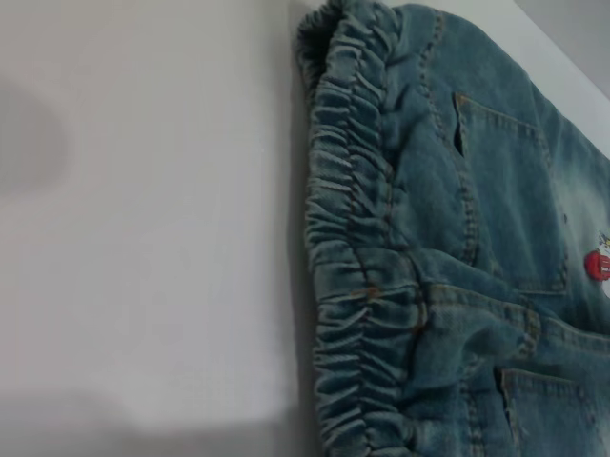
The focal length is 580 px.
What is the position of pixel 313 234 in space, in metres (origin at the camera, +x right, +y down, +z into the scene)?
(0.005, 0.000, 0.237)

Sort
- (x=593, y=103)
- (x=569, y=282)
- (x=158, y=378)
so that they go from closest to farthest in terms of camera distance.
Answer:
(x=158, y=378) → (x=569, y=282) → (x=593, y=103)

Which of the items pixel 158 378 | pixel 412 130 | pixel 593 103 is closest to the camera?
pixel 158 378

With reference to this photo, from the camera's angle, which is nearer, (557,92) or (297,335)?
(297,335)

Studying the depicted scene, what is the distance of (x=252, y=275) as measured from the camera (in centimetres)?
21.8

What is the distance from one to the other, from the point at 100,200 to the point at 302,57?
0.430 feet

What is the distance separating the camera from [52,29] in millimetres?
185

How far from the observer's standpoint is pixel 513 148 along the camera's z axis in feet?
1.278

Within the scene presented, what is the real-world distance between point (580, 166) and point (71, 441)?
0.461 metres

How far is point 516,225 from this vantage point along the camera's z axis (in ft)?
1.211

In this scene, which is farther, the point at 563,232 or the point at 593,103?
the point at 593,103

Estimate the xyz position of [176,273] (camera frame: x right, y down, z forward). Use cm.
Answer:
(-4.1, 1.3, 19.4)

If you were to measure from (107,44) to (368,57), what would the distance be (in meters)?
0.129

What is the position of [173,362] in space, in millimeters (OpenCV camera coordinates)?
(-40, 41, 185)

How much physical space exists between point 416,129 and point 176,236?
0.148 meters

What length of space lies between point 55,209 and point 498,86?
311 mm

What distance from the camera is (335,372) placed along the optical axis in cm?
21.8

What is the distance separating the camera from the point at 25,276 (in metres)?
0.160

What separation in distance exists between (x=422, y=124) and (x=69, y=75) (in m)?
0.177

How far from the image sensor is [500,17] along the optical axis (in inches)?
18.52

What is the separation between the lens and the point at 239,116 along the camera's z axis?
0.234m

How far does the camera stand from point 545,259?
385 millimetres

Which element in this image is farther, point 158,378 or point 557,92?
point 557,92
